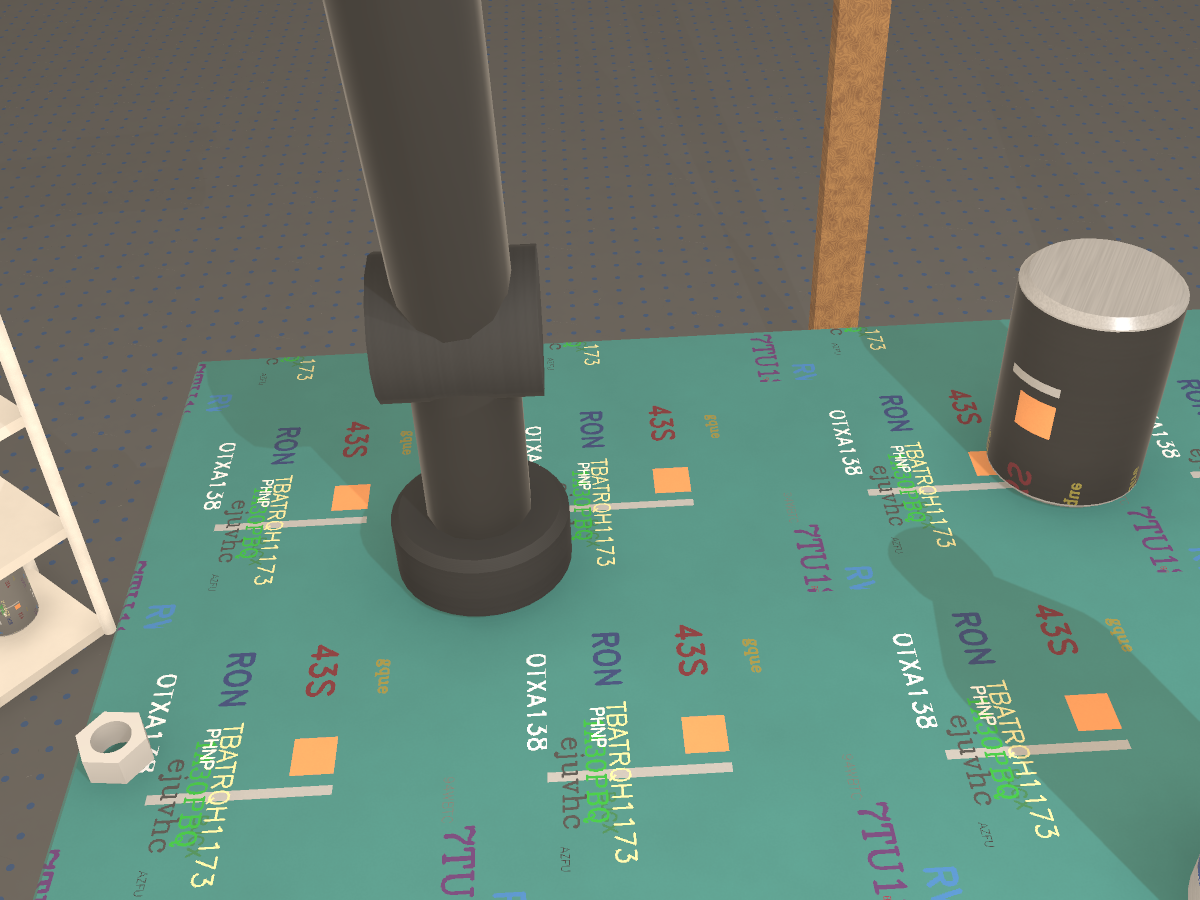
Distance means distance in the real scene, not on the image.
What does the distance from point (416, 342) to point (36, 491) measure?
5.108ft

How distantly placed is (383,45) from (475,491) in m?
0.229

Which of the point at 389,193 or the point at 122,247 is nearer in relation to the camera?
the point at 389,193

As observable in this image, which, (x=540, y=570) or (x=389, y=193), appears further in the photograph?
(x=540, y=570)

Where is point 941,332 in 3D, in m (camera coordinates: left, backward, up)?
(-0.194, -0.781, 0.067)

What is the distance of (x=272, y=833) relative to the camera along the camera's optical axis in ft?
1.755

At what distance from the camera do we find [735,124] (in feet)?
8.897

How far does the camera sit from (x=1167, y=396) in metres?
0.729

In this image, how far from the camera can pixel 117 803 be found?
0.548 m

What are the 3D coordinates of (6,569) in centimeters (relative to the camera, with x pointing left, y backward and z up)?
(66.6, -154.5, -13.4)

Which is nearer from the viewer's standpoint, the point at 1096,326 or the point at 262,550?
the point at 1096,326

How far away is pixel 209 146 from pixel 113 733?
7.647ft

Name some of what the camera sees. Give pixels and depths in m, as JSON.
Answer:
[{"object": "can", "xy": [1084, 370], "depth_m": 0.610}]

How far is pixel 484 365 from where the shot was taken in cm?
54.0

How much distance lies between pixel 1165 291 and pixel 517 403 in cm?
29.1

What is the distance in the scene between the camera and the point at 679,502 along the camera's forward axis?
67.6 cm

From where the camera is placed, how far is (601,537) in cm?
65.9

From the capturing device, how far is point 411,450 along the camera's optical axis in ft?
2.343
